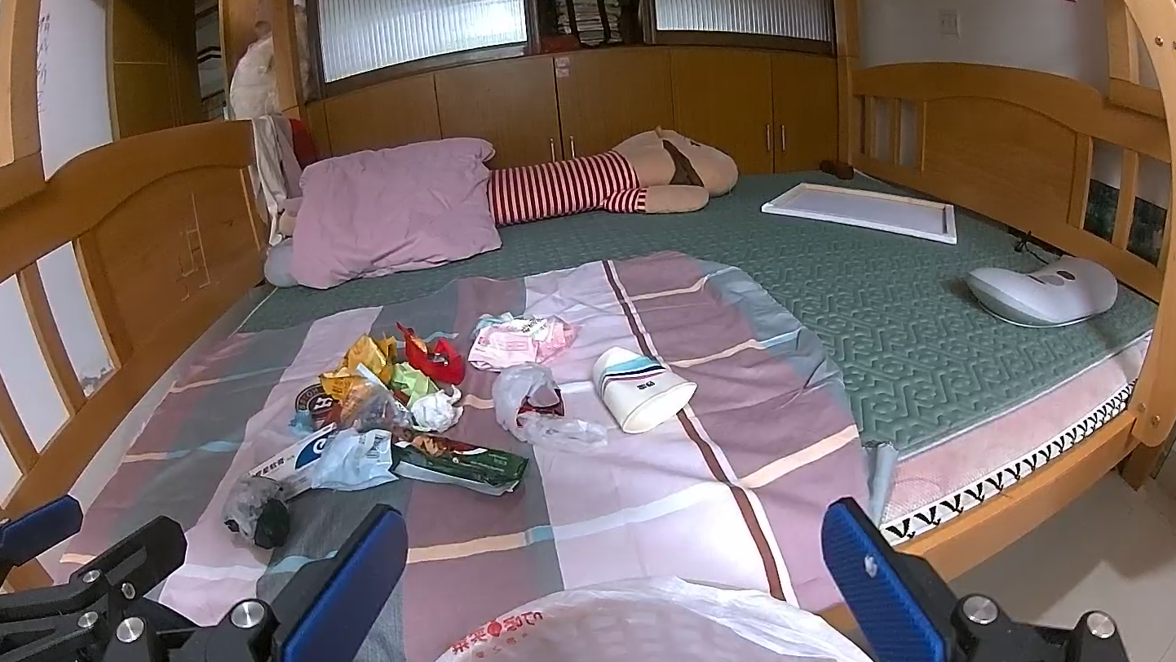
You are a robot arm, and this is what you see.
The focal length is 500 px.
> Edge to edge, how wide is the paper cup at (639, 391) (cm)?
I'd say 9.5 cm.
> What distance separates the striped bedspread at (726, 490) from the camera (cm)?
39.1 cm, roughly.
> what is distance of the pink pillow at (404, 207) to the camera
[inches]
40.9 in from the camera.
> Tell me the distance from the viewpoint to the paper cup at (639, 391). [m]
About 0.477 m from the camera.
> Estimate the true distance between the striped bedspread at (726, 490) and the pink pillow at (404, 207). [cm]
Looks like 98.1 cm.
